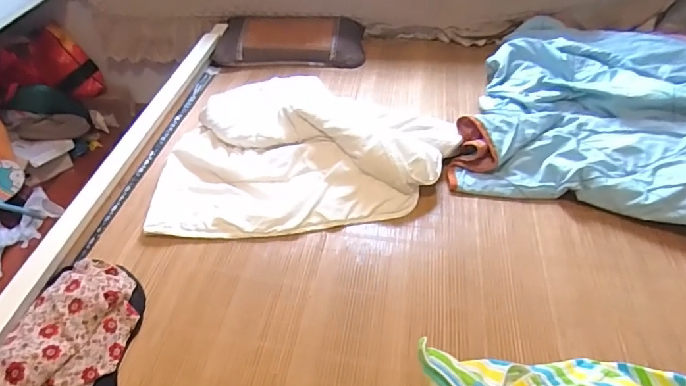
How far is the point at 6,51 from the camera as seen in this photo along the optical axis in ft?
5.35

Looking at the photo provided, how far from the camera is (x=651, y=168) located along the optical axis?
1109 mm

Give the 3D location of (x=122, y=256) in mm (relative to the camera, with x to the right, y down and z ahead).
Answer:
(-475, 136, 953)

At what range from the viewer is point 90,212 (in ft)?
3.24

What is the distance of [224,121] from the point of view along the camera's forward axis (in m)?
1.26

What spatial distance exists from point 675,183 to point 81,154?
1.97 m

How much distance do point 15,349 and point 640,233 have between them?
3.972 feet

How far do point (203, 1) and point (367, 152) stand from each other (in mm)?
1065

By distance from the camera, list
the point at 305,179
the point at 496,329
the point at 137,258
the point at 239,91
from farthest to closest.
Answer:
the point at 239,91 → the point at 305,179 → the point at 137,258 → the point at 496,329

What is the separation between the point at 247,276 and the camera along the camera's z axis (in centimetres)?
93.1

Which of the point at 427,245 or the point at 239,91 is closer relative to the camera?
the point at 427,245

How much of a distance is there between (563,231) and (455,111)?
0.52 metres

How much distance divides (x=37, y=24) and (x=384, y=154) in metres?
1.48

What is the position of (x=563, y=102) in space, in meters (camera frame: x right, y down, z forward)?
(0.563, -0.232, 1.323)

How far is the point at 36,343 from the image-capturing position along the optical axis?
2.305ft

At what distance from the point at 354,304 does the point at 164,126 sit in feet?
2.59

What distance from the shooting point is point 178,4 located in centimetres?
173.2

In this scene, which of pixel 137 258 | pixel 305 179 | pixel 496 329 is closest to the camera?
pixel 496 329

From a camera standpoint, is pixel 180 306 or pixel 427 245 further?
pixel 427 245

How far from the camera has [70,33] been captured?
71.27 inches

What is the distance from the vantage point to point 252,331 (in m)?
0.83

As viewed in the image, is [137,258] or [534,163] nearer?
[137,258]

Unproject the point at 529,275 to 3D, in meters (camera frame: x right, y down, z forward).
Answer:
(0.354, 0.163, 0.952)
